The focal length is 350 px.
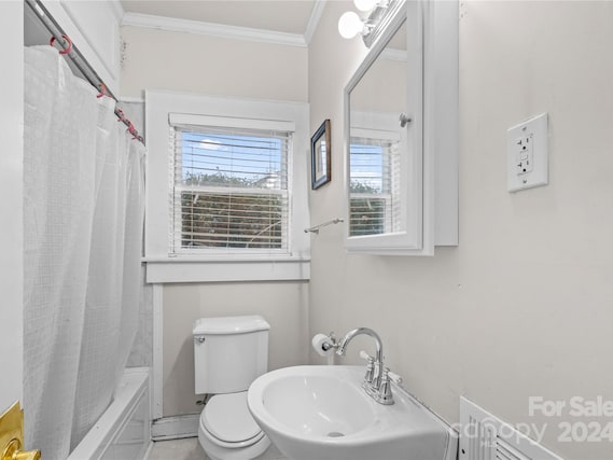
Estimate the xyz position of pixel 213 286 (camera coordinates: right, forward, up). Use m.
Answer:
(-0.55, 2.08, -0.33)

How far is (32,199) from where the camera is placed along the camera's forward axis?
3.02 ft

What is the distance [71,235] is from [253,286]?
1.16 meters

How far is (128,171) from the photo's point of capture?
1.72 metres

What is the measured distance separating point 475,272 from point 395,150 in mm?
416

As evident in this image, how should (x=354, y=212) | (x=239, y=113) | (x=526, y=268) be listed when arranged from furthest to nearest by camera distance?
(x=239, y=113), (x=354, y=212), (x=526, y=268)

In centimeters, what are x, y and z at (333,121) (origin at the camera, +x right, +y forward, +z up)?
(13, 175, 54)

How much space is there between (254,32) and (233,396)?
2077 mm

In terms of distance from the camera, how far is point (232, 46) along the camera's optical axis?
2.15m

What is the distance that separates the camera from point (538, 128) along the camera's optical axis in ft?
2.08

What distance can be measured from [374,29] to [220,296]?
5.19 feet

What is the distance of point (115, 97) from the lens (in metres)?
1.93

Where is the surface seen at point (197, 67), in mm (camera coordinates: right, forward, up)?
(-653, 2099, 974)

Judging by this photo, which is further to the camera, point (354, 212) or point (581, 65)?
point (354, 212)

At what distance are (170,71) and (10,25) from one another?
5.40ft

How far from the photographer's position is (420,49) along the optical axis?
0.88 meters

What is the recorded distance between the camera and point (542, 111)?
63cm

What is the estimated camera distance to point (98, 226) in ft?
4.49

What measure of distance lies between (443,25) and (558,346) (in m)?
0.73

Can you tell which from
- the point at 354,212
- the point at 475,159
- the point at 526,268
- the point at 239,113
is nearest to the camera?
the point at 526,268

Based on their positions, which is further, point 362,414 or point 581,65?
point 362,414

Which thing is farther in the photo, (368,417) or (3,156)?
(368,417)

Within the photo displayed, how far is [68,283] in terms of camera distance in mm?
1120
